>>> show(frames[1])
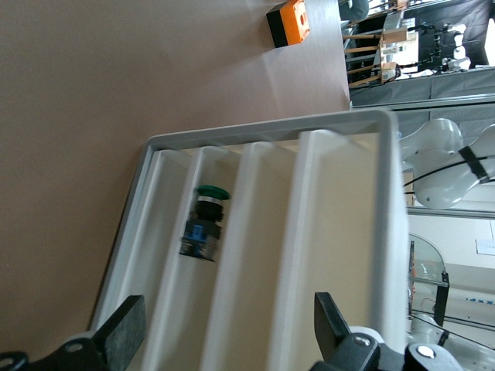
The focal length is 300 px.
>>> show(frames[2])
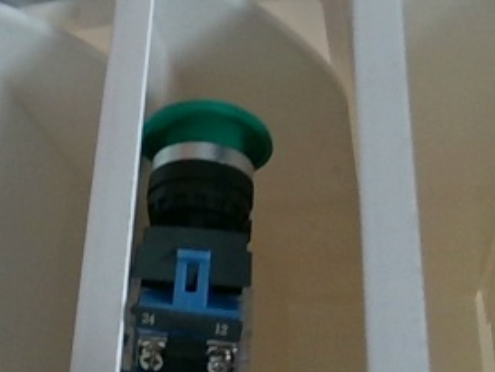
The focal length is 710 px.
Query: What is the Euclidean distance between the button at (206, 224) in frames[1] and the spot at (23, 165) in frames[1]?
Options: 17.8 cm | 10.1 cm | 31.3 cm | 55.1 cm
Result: 17.8 cm
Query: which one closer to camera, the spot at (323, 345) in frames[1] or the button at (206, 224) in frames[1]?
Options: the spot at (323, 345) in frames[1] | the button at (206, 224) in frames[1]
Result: the spot at (323, 345) in frames[1]
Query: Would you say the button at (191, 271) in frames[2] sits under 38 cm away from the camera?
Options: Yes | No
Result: Yes
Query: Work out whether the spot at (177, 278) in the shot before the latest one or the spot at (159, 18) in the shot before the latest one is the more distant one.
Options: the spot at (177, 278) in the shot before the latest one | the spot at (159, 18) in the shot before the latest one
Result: the spot at (159, 18) in the shot before the latest one
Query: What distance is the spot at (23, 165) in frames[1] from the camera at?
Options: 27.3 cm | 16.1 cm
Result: 27.3 cm
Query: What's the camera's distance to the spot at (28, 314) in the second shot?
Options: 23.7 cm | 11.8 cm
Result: 23.7 cm
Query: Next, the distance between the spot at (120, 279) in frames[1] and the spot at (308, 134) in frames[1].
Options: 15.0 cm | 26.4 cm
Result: 26.4 cm
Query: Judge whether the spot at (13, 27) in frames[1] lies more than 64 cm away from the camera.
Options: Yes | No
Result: No
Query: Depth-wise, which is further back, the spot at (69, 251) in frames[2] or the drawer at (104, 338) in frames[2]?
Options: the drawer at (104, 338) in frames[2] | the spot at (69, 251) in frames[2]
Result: the spot at (69, 251) in frames[2]
